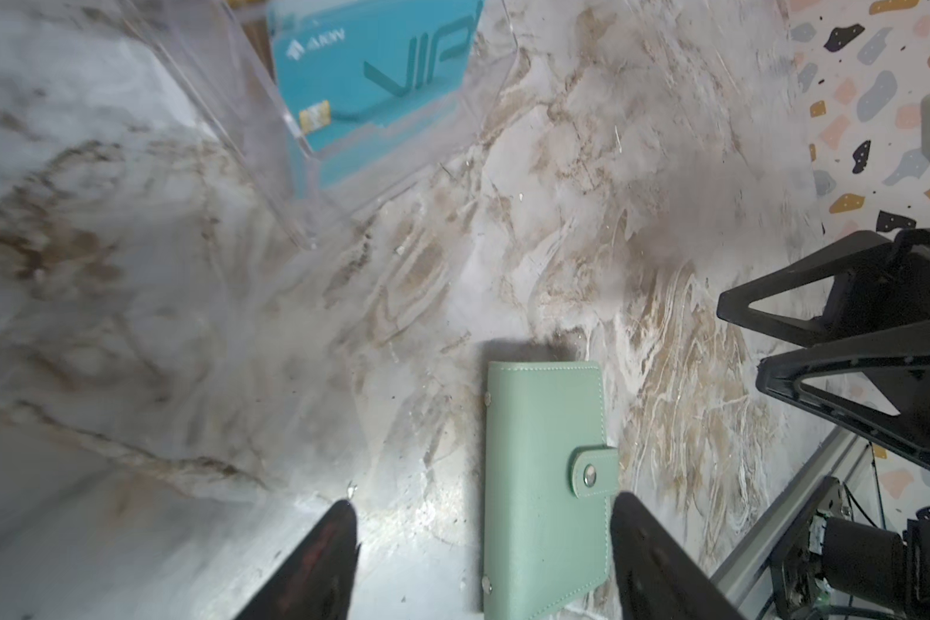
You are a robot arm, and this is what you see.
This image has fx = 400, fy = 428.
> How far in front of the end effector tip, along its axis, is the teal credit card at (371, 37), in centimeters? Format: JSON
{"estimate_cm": 7.9}
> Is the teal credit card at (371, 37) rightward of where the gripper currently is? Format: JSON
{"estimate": false}
